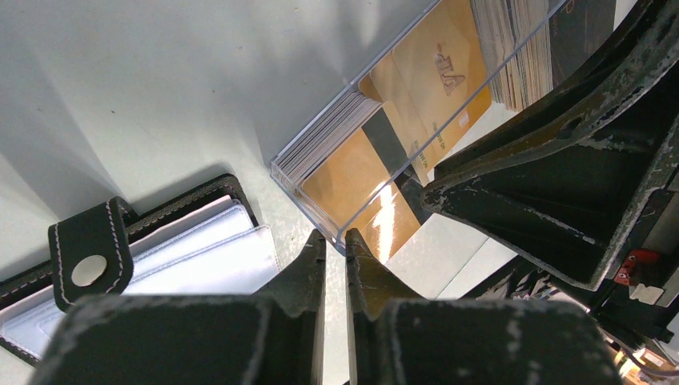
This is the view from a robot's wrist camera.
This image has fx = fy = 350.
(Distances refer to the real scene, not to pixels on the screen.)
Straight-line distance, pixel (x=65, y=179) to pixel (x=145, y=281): 5.1 cm.
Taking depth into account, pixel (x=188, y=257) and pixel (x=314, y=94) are 9.2 cm apart.
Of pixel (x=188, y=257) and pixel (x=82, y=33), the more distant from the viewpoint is pixel (x=188, y=257).
